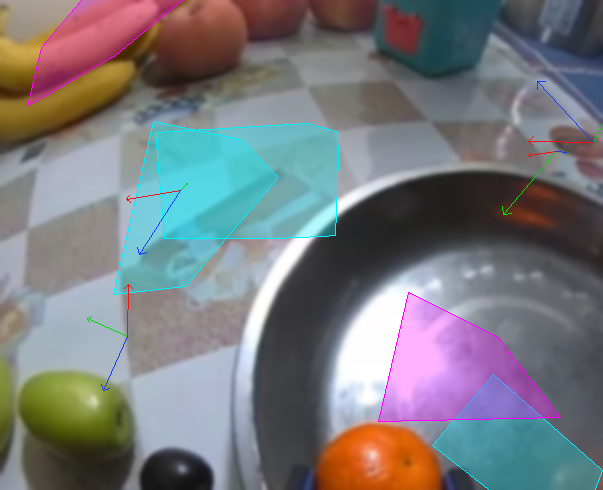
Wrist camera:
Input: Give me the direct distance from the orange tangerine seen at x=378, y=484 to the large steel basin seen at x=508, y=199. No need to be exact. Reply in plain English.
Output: Just about 17cm.
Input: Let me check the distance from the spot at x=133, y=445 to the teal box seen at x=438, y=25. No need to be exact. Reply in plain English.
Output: Estimated: 32cm.
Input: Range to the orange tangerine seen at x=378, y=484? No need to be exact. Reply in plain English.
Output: I'd estimate 9cm.
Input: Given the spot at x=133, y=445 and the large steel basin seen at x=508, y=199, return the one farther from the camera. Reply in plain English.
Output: My answer is the large steel basin seen at x=508, y=199.
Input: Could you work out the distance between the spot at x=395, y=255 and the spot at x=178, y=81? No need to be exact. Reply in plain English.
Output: It's about 24cm.
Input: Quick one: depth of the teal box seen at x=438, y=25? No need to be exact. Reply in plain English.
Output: Around 29cm.
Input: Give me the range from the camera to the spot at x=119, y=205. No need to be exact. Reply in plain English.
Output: 24cm or so.
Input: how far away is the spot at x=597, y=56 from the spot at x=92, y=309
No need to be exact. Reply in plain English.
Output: approx 56cm
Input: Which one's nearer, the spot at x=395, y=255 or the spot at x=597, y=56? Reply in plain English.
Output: The spot at x=395, y=255 is closest.
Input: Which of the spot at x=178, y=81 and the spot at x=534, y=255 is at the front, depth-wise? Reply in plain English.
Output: The spot at x=534, y=255 sits closer.
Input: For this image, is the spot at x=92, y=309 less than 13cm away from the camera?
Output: No.
